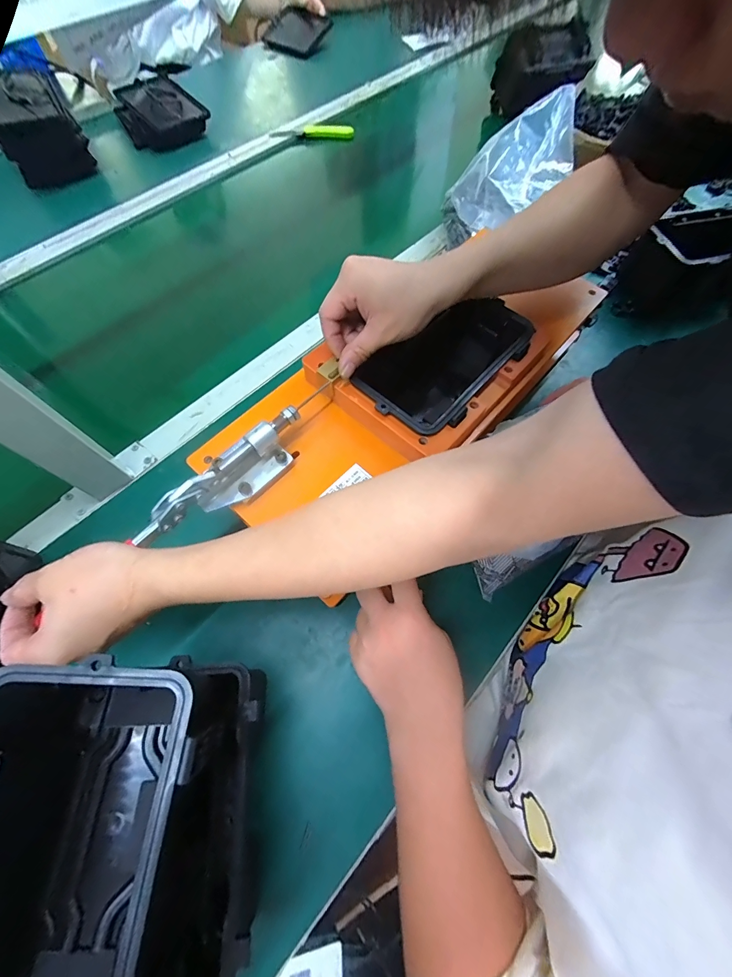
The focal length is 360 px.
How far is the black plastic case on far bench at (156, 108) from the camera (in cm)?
71.4
